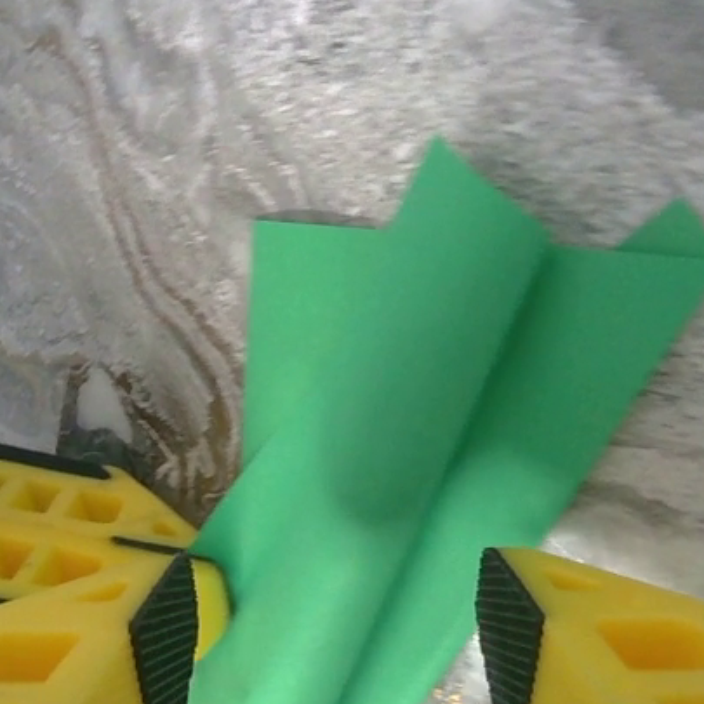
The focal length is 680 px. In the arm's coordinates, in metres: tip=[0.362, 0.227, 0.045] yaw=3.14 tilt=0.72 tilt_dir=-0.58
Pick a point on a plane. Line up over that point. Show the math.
Plane: pixel (431, 414)
Going straight down, the gripper lands at: (413, 535)
Error right in the image ~ 0.004 m
Error up in the image ~ 0.021 m
Image right, in the arm's axes = (cos(yaw), sin(yaw)) = (cos(3.14), sin(3.14)) = (-1.000, 0.002)
Image up, in the arm's axes = (-sin(yaw), cos(yaw)) = (-0.002, -1.000)
Move = error right * image right + error up * image up = 0.004 * (-1.000, 0.002) + 0.021 * (-0.002, -1.000) = (-0.004, -0.021) m
Target = tip + move = (0.362, 0.227) + (-0.004, -0.021) = (0.358, 0.206) m
Length of the move = sqrt((-0.004)**2 + (-0.021)**2) = 0.021 m
Lined up already (within 0.02 m)? 0.021 >= 0.02, so no
